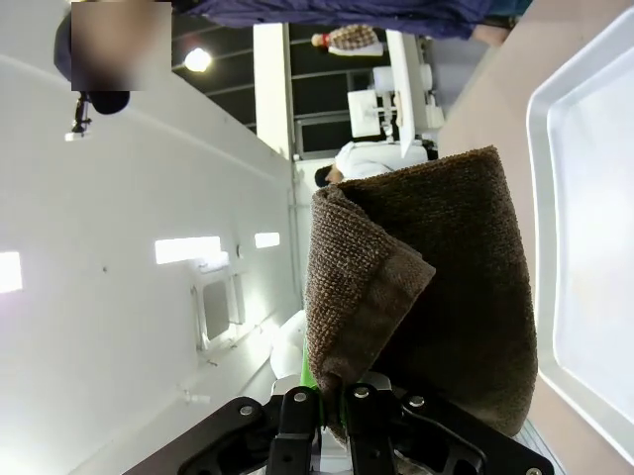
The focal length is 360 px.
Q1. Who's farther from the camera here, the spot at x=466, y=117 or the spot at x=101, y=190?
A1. Between the spot at x=466, y=117 and the spot at x=101, y=190, the one lying at greater depth is the spot at x=101, y=190.

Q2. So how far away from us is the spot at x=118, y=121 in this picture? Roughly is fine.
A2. The spot at x=118, y=121 has a depth from the camera of 2.1 meters.

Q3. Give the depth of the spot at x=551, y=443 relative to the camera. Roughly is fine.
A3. The distance between the camera and the spot at x=551, y=443 comes out to 0.4 meters.

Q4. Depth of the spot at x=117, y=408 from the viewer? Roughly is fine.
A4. Seen from the camera, the spot at x=117, y=408 lies at a depth of 1.8 meters.

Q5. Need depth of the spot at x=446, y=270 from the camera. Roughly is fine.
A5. Measured from the camera, the spot at x=446, y=270 is 0.1 meters away.

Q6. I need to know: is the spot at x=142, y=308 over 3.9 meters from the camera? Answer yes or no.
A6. no

